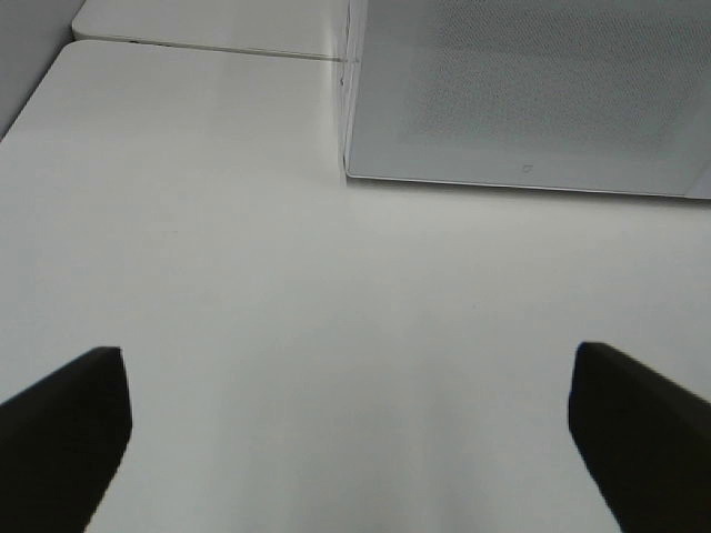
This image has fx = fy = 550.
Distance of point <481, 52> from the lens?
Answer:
Approx. 41.0 cm.
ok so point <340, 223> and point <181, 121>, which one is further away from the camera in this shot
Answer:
Point <181, 121>.
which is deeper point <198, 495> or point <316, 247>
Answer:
Point <316, 247>.
